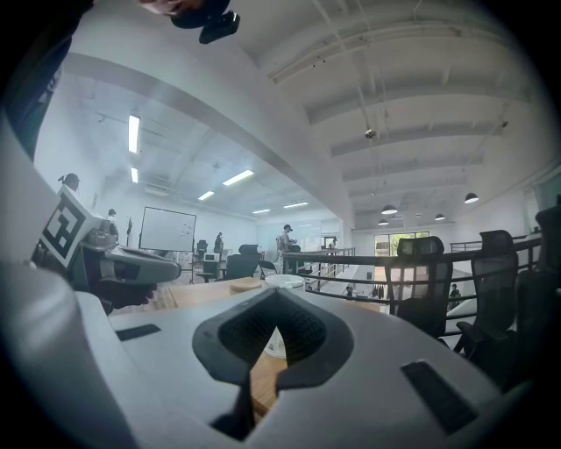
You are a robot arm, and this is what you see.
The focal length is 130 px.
the kettle located at (285, 281) camera distance: 0.4 metres
more distant: the surface at (209, 205) or the surface at (338, 150): the surface at (209, 205)
closer to camera (the surface at (287, 257) vs the surface at (229, 237)): the surface at (287, 257)
the surface at (225, 245) camera distance: 6.3 metres
the surface at (394, 260) z distance from camera: 0.8 metres
